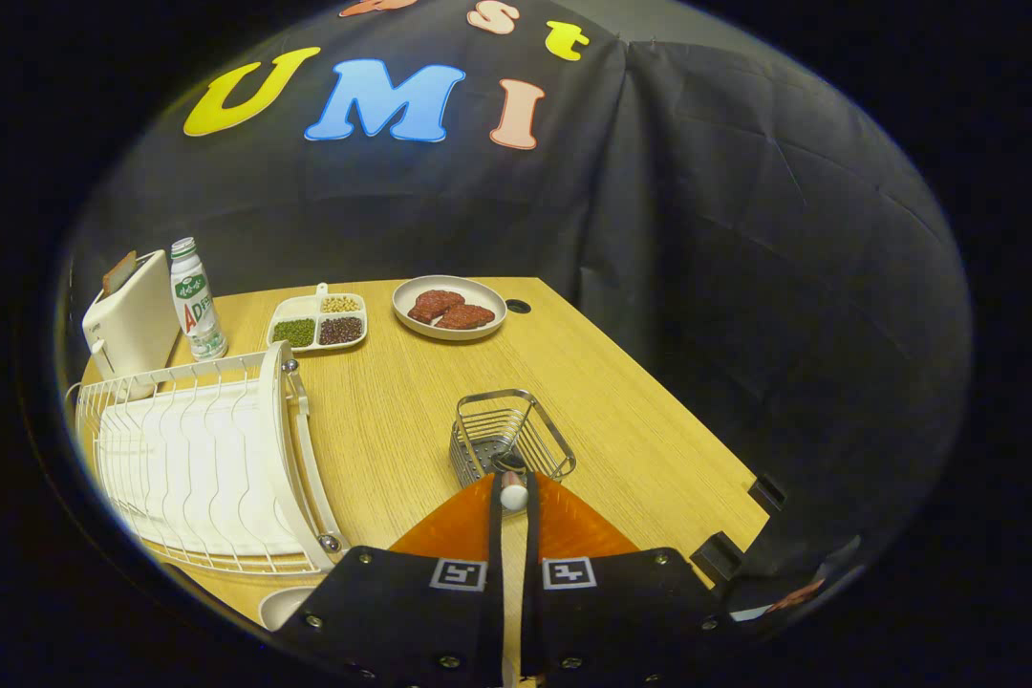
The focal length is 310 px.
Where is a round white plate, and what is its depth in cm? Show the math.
Pixel: (480, 294)
Edges: (393, 301), (506, 315)
Span in the image = √((506 - 393)² + (315 - 301)²) = 114 px
Physical span ≈ 21.2 cm
Depth = focal length · physical span / span in the image = 310 · 21.2 / 114 = 57.6 cm
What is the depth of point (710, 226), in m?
0.69
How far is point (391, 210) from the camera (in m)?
0.63
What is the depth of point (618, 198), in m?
0.88
